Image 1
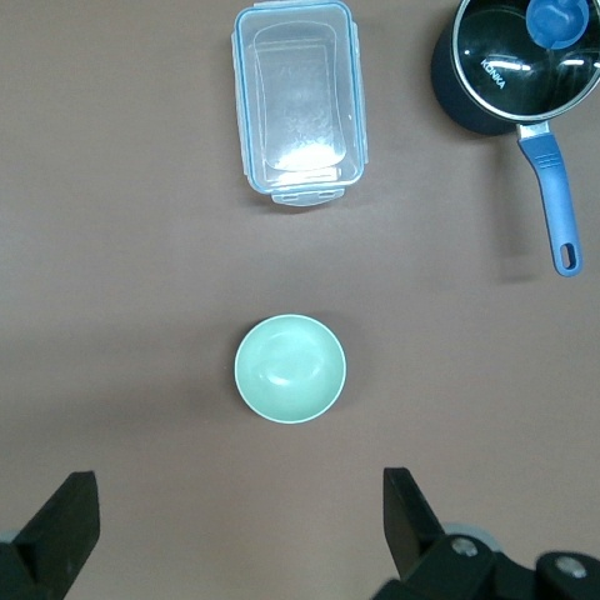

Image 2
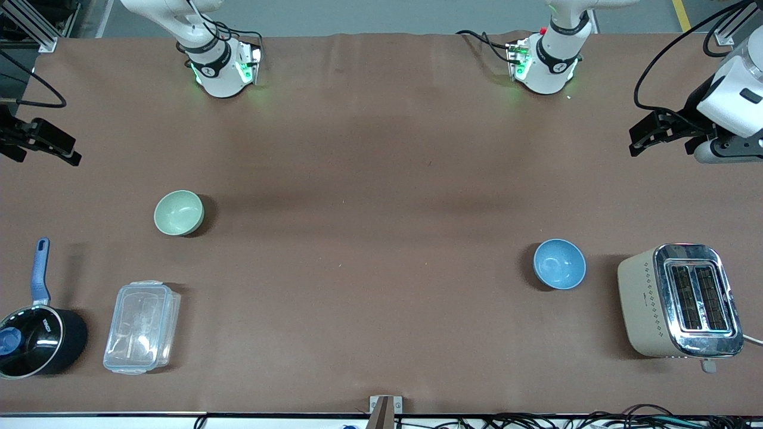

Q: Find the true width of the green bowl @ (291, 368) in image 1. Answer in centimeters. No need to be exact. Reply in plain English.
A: 14 cm wide.
